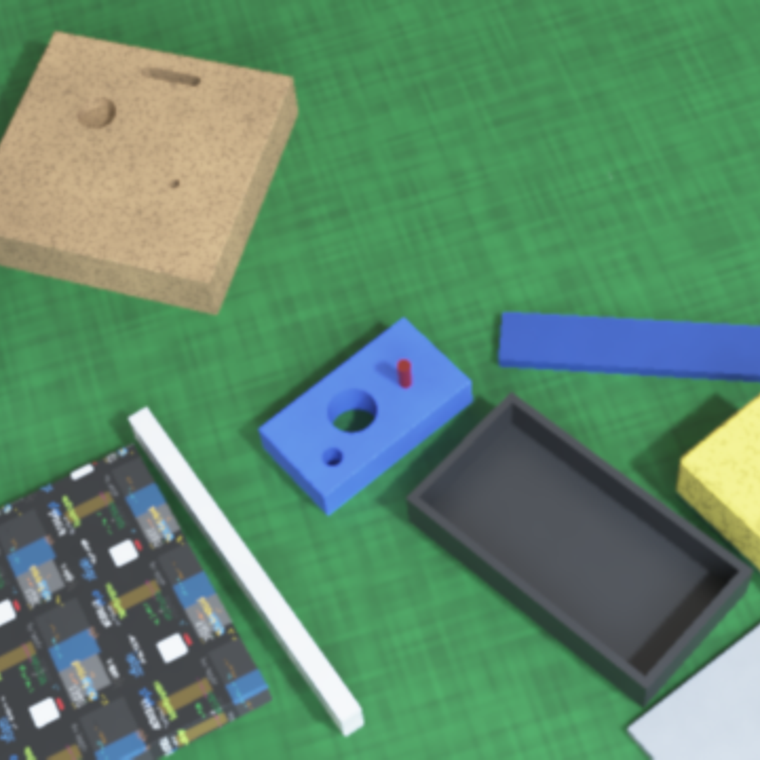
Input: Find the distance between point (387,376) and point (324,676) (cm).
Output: 16.2 cm
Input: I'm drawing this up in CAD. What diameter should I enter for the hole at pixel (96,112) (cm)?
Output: 2.2 cm
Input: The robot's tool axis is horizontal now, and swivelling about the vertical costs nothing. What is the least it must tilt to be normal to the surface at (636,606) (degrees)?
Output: 90°
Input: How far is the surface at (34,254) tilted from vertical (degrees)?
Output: 1°
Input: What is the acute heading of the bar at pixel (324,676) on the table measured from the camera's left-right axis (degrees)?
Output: 56°
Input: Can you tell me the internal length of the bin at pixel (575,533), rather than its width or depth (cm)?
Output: 13.6 cm
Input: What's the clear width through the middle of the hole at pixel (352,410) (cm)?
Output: 2.6 cm
